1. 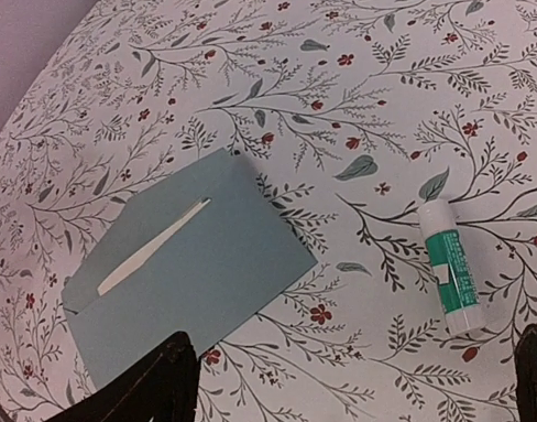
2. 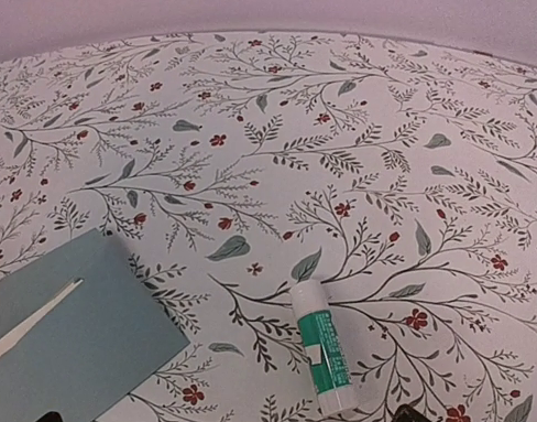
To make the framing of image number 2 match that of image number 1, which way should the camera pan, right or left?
left

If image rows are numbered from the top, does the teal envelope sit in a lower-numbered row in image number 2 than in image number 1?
no

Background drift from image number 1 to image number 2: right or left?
left

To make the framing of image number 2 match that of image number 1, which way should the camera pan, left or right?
left

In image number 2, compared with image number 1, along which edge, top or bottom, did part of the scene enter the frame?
top

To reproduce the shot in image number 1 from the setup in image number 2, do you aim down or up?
down

